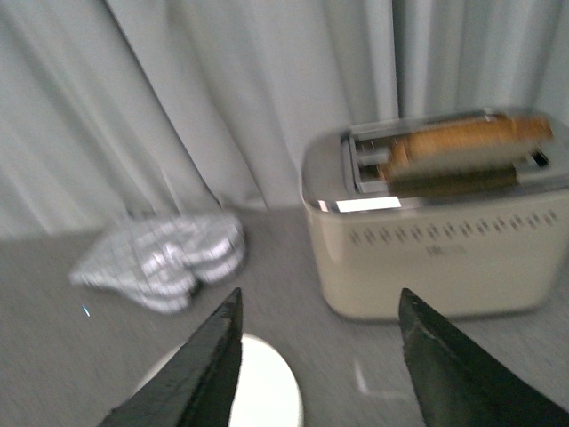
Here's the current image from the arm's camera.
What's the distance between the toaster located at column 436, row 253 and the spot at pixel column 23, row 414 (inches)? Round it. 20
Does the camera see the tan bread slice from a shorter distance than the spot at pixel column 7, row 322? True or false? True
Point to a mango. Not found
